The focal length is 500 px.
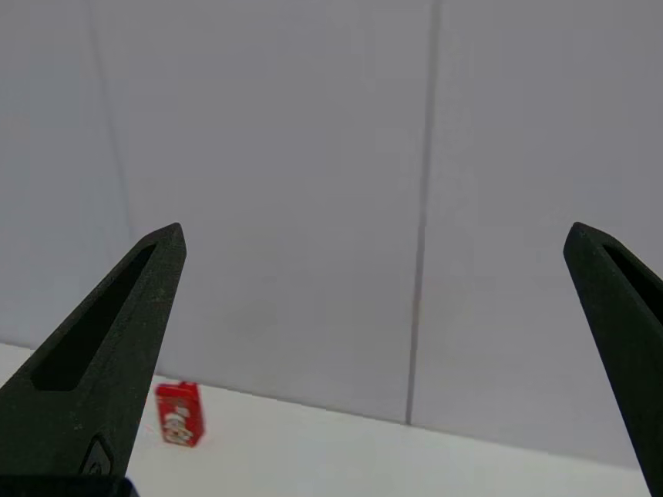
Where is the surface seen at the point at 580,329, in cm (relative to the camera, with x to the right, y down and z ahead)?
(28.3, 9.2, 56.4)

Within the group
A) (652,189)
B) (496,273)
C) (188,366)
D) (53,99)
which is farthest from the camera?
(188,366)

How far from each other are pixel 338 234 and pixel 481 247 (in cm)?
16.6

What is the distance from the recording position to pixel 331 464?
0.638 m

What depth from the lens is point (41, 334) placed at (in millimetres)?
857

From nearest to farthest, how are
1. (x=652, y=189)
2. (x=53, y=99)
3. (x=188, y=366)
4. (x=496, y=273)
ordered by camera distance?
1. (x=652, y=189)
2. (x=496, y=273)
3. (x=53, y=99)
4. (x=188, y=366)

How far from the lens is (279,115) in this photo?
0.562m

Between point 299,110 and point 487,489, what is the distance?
0.502 metres

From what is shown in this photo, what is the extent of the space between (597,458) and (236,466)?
1.518 feet

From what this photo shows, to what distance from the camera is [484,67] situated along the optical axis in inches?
18.99

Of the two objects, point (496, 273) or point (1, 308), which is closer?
point (496, 273)

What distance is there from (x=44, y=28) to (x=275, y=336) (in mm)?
483

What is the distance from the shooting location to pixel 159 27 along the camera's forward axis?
56.1cm

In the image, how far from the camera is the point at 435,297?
0.602 metres

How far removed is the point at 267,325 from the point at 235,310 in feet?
0.163

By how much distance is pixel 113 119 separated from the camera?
24.75 inches

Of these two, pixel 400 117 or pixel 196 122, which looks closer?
pixel 400 117

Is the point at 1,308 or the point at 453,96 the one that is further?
the point at 1,308

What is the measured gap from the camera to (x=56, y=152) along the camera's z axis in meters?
0.677

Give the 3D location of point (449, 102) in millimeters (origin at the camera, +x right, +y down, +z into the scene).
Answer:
(118, -147, 505)

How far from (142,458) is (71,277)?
306 millimetres

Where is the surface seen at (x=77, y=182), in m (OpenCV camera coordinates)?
(-0.351, -0.091, 0.688)

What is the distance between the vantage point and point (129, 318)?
0.282ft
